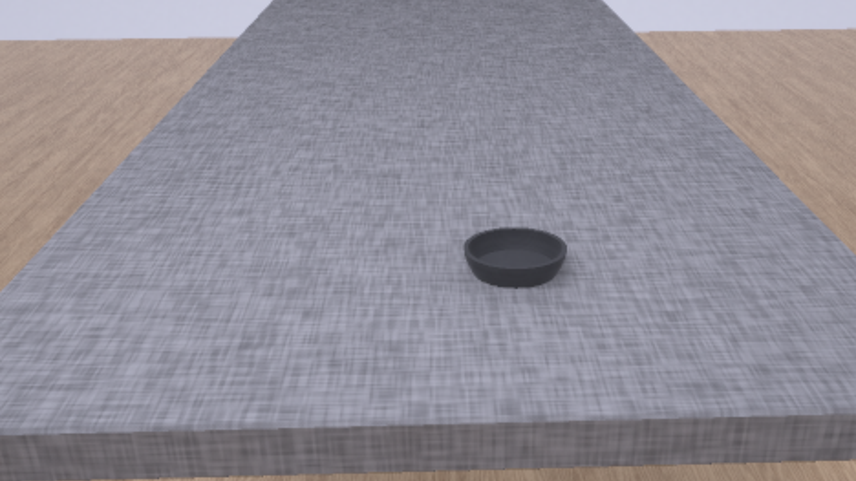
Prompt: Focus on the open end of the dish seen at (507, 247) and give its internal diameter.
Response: 2.2in

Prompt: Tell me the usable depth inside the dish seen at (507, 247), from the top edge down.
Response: 0.5in

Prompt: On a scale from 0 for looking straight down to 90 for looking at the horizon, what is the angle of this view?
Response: 67°

